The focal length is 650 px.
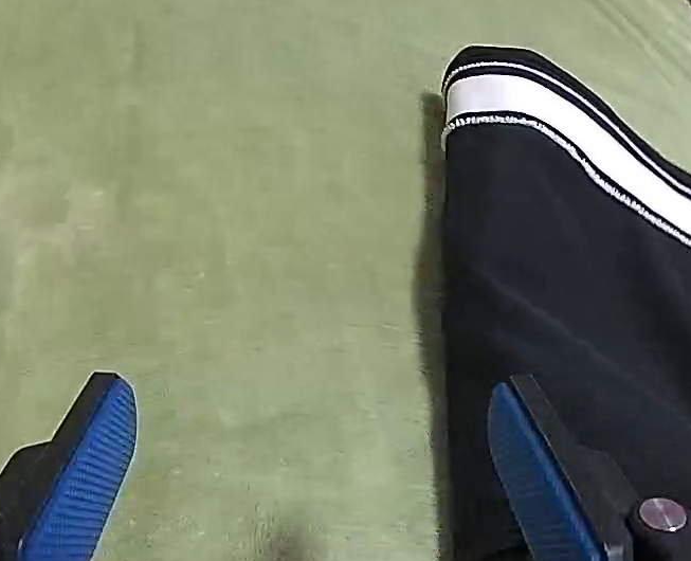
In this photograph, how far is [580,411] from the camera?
220mm

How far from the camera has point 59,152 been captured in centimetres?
21.7

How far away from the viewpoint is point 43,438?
165mm

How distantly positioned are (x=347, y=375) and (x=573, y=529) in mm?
143

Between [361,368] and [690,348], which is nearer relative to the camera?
[361,368]

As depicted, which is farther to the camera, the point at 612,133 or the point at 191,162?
the point at 612,133

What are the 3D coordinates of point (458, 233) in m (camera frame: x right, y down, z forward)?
(0.044, -0.018, 0.251)

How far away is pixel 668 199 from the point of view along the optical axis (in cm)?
31.5

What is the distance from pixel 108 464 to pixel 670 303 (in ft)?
0.86

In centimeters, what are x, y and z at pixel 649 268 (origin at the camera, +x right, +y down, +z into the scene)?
(14.2, -0.3, 28.2)

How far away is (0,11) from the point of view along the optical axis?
0.24 meters

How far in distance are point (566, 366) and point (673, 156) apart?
0.954 feet

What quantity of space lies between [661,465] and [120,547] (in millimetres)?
190

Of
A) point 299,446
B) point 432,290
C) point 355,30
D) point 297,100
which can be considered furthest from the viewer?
point 355,30

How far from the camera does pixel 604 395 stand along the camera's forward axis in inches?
8.97

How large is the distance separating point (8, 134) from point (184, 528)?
0.496ft

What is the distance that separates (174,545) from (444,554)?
0.285ft

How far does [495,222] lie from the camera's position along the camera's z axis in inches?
9.93

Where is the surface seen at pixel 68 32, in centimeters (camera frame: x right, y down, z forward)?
(-12.1, -10.7, 25.1)

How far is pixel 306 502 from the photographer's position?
0.19 m

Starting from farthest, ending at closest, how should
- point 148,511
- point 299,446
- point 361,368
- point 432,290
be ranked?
point 432,290
point 361,368
point 299,446
point 148,511

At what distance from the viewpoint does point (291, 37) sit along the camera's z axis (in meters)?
0.31

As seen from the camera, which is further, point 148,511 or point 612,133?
point 612,133
